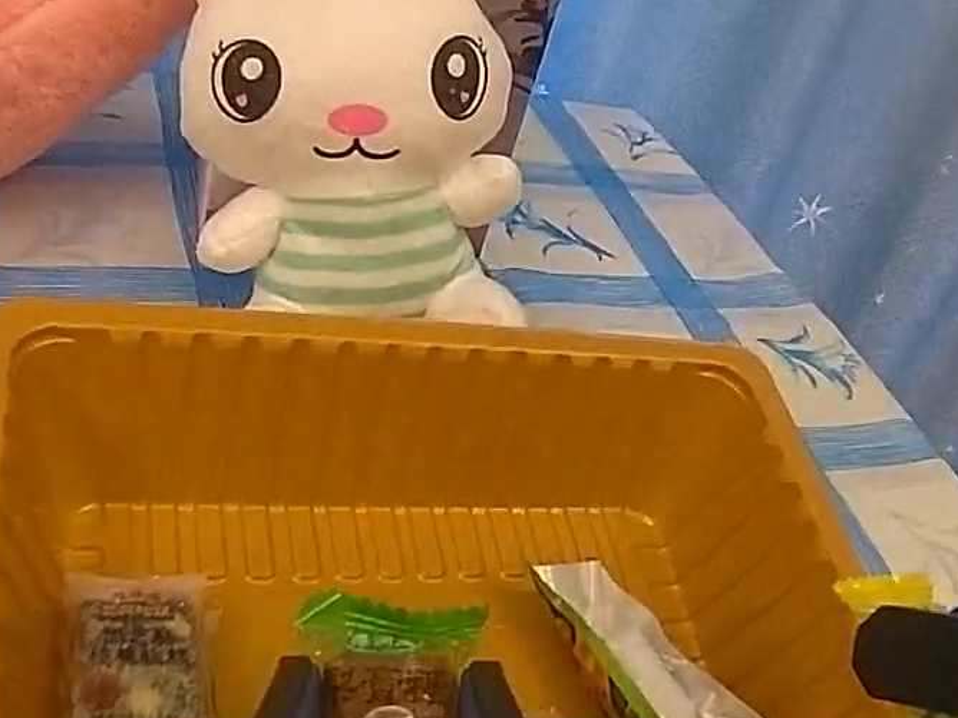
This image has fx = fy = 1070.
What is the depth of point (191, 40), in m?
0.36
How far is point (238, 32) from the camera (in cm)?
35.4
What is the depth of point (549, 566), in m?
0.35
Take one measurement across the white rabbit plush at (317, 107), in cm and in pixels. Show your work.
Actual size ~ 11.8 cm
Edge pixels: (183, 112), (507, 102)
Apparent size = sqrt((507 - 183)**2 + (112 - 102)**2) = 324 px
